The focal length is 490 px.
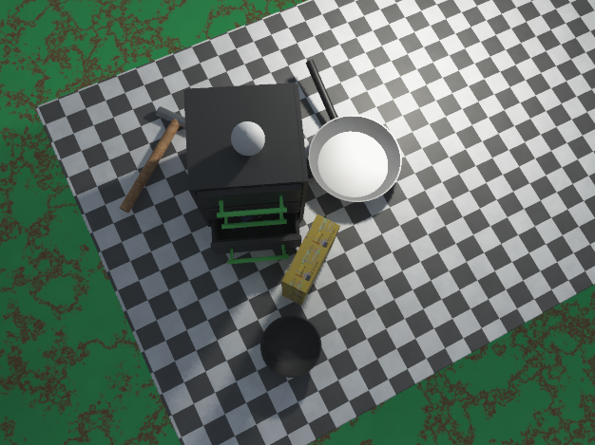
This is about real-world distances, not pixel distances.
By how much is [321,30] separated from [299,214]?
0.559 meters

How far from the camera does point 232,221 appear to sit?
1210 millimetres

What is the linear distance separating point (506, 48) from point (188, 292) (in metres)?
1.117

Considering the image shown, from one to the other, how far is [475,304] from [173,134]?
0.883m

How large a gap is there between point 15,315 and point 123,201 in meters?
1.206

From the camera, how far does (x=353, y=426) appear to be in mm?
1996

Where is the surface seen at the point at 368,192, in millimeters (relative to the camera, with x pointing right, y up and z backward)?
(185, 79, -1284)

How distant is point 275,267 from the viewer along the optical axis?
48.26 inches

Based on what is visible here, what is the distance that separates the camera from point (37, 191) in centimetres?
224.0

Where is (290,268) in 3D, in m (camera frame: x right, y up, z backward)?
(-0.014, -0.094, -1.009)

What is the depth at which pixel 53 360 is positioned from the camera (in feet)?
6.691

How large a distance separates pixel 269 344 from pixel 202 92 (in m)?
0.586

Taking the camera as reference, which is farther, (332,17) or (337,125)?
(332,17)

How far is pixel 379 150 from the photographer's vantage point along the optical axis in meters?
1.319

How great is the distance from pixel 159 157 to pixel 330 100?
464 millimetres

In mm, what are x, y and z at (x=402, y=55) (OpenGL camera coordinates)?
(297, 471, -1407)

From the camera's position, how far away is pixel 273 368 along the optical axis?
1124 millimetres

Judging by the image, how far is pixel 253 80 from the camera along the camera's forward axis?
1.369 meters

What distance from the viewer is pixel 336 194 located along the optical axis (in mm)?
1266
